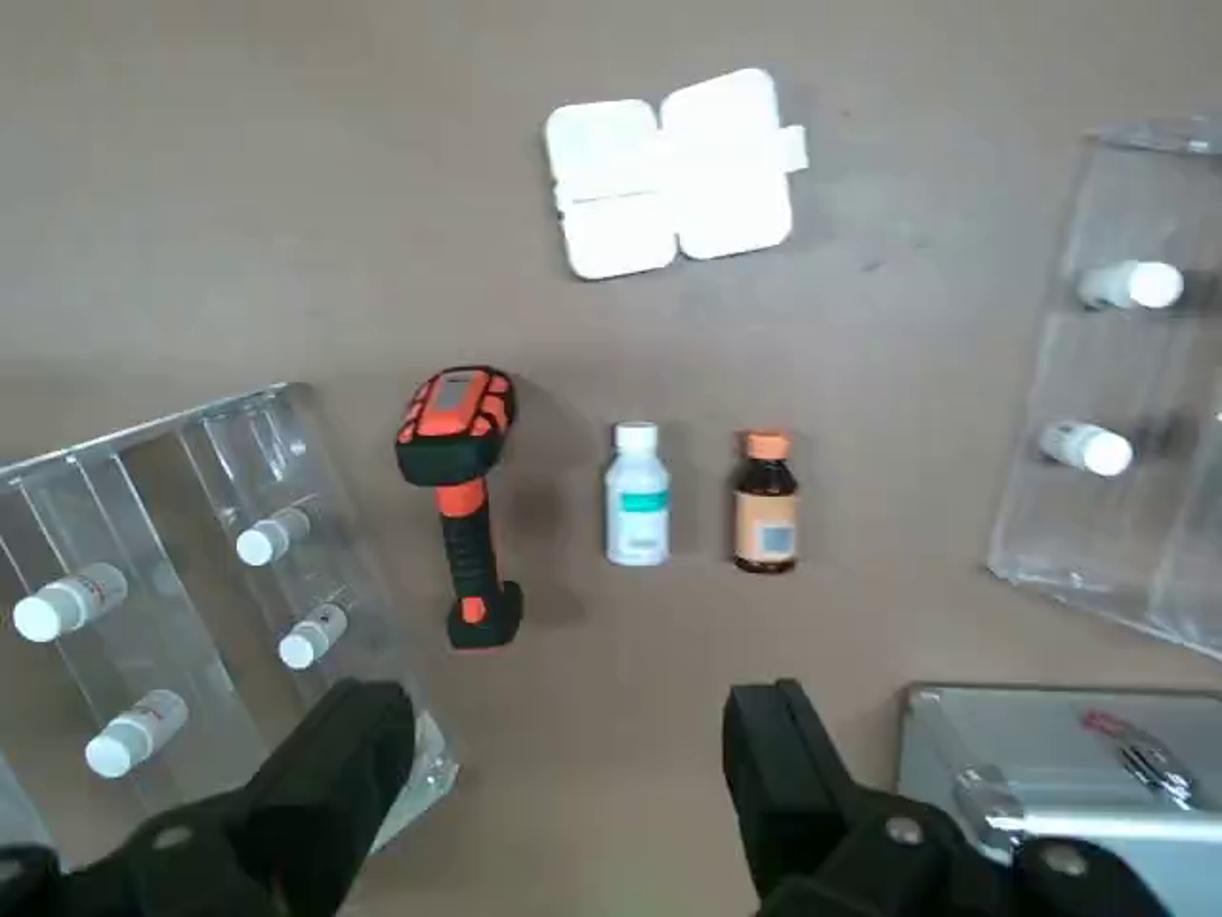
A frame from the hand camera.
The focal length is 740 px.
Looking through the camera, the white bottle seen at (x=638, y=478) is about 516 mm away.
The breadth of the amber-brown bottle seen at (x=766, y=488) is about 42 mm.
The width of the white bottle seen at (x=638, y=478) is 45 mm.
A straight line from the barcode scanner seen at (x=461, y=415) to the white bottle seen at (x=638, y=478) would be 129 mm long.
